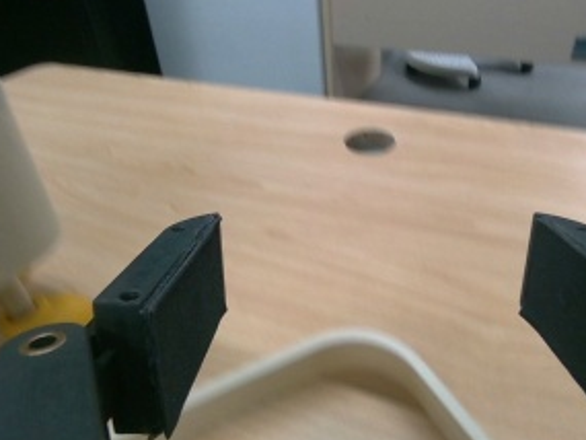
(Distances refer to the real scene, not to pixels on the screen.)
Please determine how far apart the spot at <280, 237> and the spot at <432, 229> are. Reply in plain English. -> The real-world distance between the spot at <280, 237> and the spot at <432, 229> is approximately 111 mm.
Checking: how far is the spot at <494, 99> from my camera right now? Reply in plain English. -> From where the picture was taken, the spot at <494, 99> is about 1777 mm away.
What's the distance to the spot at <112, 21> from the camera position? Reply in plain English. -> The range from the camera to the spot at <112, 21> is 1576 mm.
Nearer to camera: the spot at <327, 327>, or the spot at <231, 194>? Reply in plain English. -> When the spot at <327, 327> and the spot at <231, 194> are compared by distance to the camera, the closer is the spot at <327, 327>.
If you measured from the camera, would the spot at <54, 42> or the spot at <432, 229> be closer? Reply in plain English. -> In this photo, of the spot at <54, 42> and the spot at <432, 229>, the one closer to the camera is the spot at <432, 229>.
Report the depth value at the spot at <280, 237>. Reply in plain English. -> The spot at <280, 237> lies at roughly 329 mm from the camera.
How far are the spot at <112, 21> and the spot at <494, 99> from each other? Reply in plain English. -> A string stretched from the spot at <112, 21> to the spot at <494, 99> would measure 1481 mm.
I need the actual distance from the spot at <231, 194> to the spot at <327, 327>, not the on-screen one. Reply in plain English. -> A straight line from the spot at <231, 194> to the spot at <327, 327> would be 163 mm long.
